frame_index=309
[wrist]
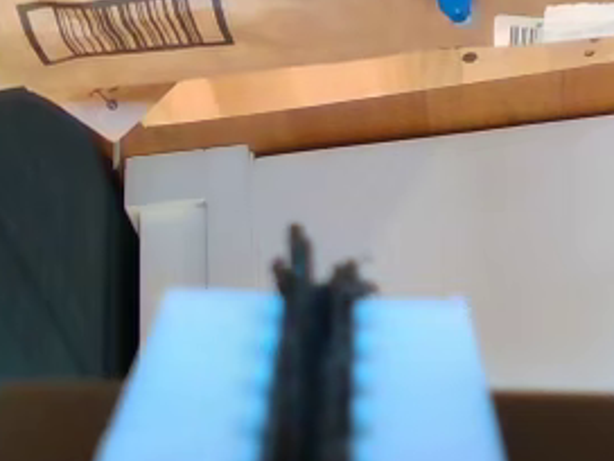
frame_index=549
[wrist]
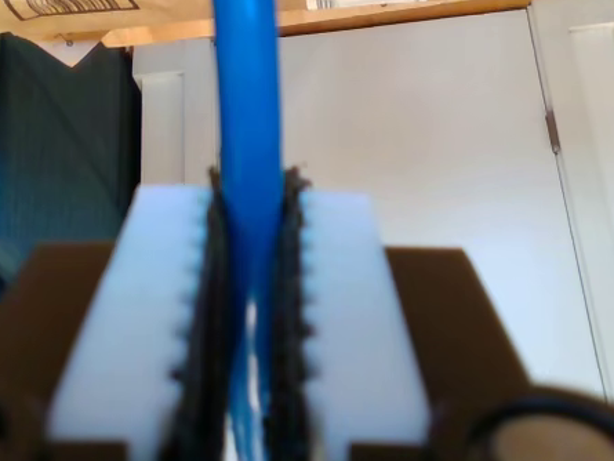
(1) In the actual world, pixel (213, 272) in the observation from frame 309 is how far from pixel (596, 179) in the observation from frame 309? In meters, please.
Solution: The estimated distance from pixel (596, 179) in the observation from frame 309 to pixel (213, 272) in the observation from frame 309 is 0.61m.
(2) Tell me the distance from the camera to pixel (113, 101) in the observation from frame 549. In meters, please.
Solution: In camera coordinates, pixel (113, 101) in the observation from frame 549 has a depth of 1.94m.
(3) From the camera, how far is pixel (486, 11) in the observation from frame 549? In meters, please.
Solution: The distance from the camera to pixel (486, 11) in the observation from frame 549 is 2.14m.
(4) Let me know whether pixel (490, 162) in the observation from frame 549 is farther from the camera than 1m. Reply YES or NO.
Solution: YES
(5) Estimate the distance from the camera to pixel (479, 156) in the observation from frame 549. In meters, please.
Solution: Pixel (479, 156) in the observation from frame 549 lies at roughly 1.97m from the camera.
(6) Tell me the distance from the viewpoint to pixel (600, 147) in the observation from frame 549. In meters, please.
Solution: Seen from the camera, pixel (600, 147) in the observation from frame 549 lies at a depth of 1.94m.
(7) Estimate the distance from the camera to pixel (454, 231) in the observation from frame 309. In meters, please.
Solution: The scene depth at pixel (454, 231) in the observation from frame 309 is 2.14m.
